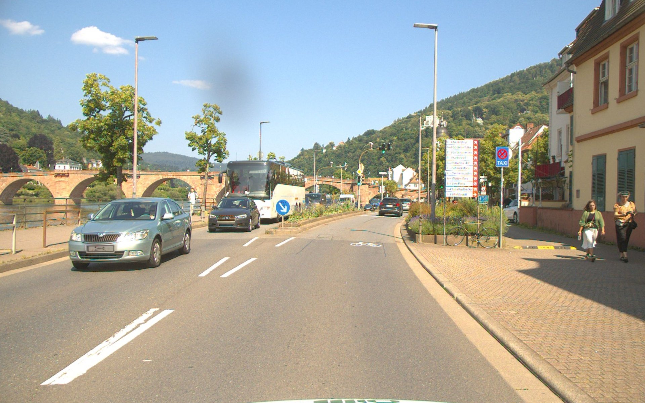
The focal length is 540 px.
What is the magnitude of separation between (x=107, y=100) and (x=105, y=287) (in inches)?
694

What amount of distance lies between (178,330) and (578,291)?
6418 millimetres

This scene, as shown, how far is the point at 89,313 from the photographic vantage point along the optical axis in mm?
7062

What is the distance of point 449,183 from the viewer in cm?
1756

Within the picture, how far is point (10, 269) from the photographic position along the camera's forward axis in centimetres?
1119

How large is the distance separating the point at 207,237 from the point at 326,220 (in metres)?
11.0

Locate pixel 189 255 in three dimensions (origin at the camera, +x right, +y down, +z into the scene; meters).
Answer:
(-3.50, 1.39, 13.71)

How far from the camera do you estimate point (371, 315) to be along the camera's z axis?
700cm

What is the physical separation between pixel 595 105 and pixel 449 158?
7.63 meters

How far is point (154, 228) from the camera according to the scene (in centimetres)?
1165

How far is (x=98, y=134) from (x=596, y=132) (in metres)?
20.8

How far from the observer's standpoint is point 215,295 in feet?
27.5

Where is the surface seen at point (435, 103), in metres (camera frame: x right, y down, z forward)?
(3.71, -3.09, 18.66)

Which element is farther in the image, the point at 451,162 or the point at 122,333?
the point at 451,162

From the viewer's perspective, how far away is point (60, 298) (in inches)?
322

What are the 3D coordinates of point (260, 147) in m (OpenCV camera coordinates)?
(-5.48, -3.90, 44.25)

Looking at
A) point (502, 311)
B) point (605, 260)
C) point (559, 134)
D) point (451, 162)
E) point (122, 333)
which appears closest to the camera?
point (122, 333)

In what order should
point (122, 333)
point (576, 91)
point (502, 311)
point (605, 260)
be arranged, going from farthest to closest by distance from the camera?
1. point (576, 91)
2. point (605, 260)
3. point (502, 311)
4. point (122, 333)

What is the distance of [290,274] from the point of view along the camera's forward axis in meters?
10.5

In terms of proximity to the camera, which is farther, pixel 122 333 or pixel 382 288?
pixel 382 288

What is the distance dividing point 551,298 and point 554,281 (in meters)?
1.78

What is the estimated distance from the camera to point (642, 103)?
17226mm
